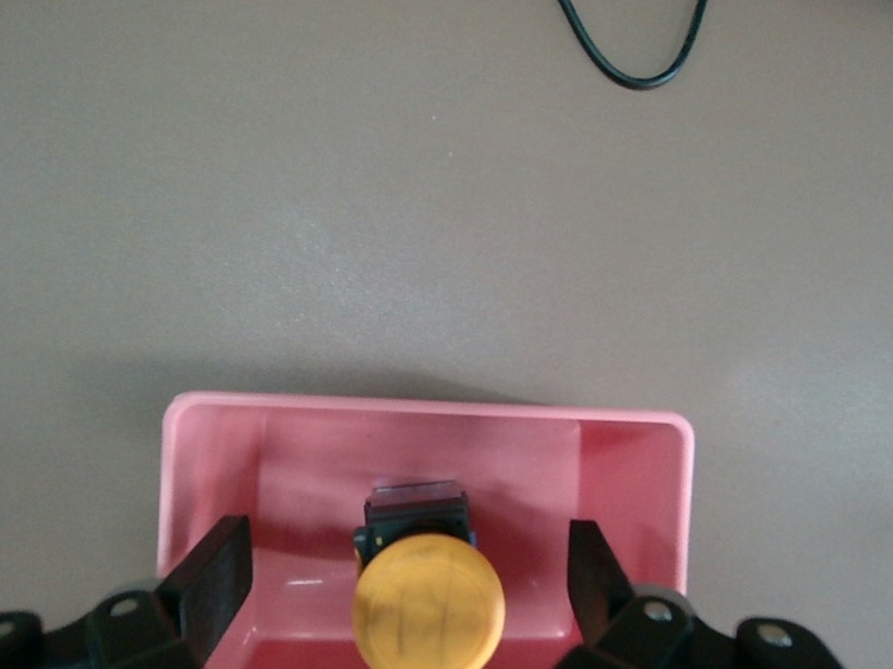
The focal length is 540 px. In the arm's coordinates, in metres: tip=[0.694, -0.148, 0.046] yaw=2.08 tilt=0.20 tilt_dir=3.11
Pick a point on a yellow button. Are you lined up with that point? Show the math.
Yellow button: at (429, 600)
Going straight down, the gripper lands at: (414, 533)
Error right in the picture: about 0.003 m
Error up in the picture: about -0.007 m
Picture right, in the arm's axes = (cos(yaw), sin(yaw)) = (cos(2.08), sin(2.08)) = (-0.487, 0.873)
Picture up, in the arm's axes = (-sin(yaw), cos(yaw)) = (-0.873, -0.487)
Move = error right * picture right + error up * picture up = 0.003 * (-0.487, 0.873) + (-0.007) * (-0.873, -0.487) = (0.005, 0.006) m
New position = tip + move = (0.694, -0.148) + (0.005, 0.006) = (0.699, -0.142) m
Length of the move = sqrt(0.005^2 + 0.006^2) = 0.008 m
Lined up (within 0.02 m)? 0.008 < 0.02, so yes
